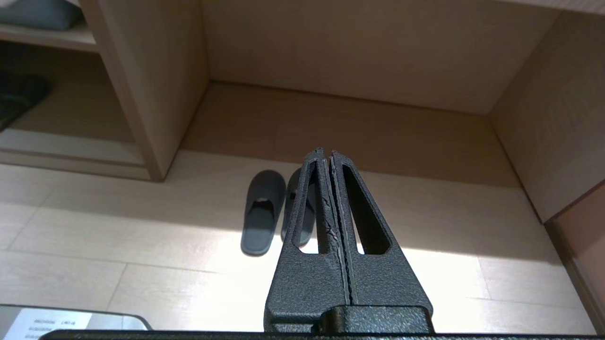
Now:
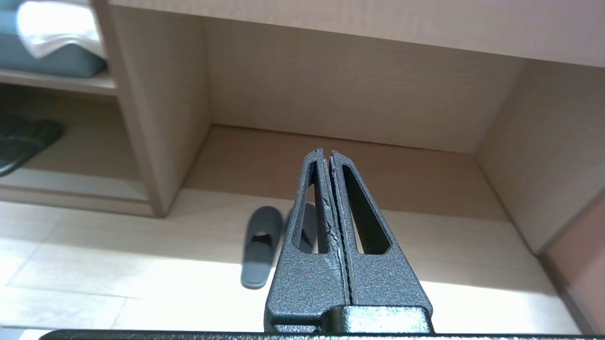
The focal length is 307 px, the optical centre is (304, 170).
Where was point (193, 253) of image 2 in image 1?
[193, 218]
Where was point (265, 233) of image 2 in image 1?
[267, 199]
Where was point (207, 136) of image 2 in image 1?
[204, 93]
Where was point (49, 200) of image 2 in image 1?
[43, 163]
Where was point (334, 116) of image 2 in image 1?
[340, 72]
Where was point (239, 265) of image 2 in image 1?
[240, 232]
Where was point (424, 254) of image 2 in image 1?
[429, 222]
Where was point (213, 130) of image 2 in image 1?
[211, 86]
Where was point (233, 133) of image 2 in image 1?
[232, 91]
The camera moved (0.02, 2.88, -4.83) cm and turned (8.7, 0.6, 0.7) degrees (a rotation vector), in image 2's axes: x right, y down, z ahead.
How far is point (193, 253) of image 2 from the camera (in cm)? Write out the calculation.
Match in image 1: (193, 218)
Lens distortion: small
With the camera's turn undone = (193, 218) rotated by (-8.7, -0.6, -0.7) degrees = (186, 269)
Parallax in y = 269 - 253 = 16 px
Pixels from centre = 269 - 170 = 99 px
Depth = (focal length × move down - pixels from centre × move ahead) / parallax = (307 × 2.88 - 99 × (-4.83)) / 16 = (884.16 - (-478.17)) / 16 = 1362.33 / 16 = 85.1 cm
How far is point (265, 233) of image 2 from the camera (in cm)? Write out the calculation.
Match in image 1: (267, 199)
Lens distortion: small
With the camera's turn undone = (267, 199) rotated by (-8.7, -0.6, -0.7) degrees = (263, 248)
Parallax in y = 248 - 233 = 15 px
Pixels from centre = 248 - 170 = 78 px
Depth = (focal length × move down - pixels from centre × move ahead) / parallax = (307 × 2.88 - 78 × (-4.83)) / 15 = (884.16 - (-376.74)) / 15 = 1260.9 / 15 = 84.1 cm
